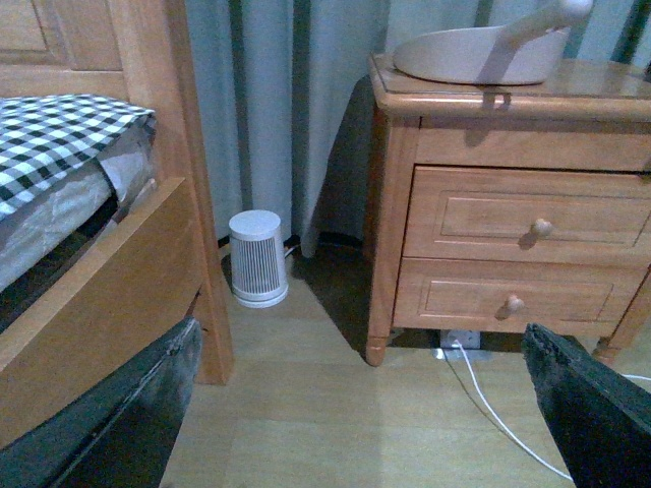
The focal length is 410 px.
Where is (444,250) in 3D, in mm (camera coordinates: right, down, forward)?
(184, 2, 628)

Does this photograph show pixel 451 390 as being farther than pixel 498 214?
Yes

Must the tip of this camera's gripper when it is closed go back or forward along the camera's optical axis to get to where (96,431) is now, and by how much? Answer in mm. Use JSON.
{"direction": "back", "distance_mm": 37}

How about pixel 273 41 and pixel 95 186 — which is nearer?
pixel 95 186

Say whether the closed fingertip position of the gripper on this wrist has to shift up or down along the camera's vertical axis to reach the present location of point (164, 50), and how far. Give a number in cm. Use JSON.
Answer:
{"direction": "up", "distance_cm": 23.5}

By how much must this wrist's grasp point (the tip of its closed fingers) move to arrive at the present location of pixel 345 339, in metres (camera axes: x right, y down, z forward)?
(0.034, 0.170, 0.769)

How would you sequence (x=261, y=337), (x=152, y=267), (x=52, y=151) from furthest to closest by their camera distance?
(x=261, y=337), (x=152, y=267), (x=52, y=151)

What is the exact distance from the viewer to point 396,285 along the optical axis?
2.189 feet

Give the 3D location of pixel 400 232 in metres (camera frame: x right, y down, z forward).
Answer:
(0.112, -0.026, 0.609)

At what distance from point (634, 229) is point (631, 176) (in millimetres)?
89

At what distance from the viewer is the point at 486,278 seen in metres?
0.65

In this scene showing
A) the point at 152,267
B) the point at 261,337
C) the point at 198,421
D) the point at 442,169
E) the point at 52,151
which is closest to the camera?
the point at 52,151

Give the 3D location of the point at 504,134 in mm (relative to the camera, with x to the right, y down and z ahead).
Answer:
(234, -150, 527)

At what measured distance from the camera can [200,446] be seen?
661 millimetres

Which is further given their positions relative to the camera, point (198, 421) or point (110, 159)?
point (198, 421)

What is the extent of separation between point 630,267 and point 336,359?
1.736 ft

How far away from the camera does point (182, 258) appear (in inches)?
20.42

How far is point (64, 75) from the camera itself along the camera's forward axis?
46.3cm

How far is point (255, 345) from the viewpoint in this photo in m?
0.85

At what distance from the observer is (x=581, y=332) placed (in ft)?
2.27

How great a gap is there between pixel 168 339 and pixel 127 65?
45.7 centimetres

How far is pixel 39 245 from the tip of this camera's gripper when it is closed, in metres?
0.33

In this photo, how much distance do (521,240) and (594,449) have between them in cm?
58.7

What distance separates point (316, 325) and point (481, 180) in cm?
49.7

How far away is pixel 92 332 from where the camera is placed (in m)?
0.33

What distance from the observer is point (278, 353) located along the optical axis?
836 mm

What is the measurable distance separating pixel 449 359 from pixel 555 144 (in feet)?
1.53
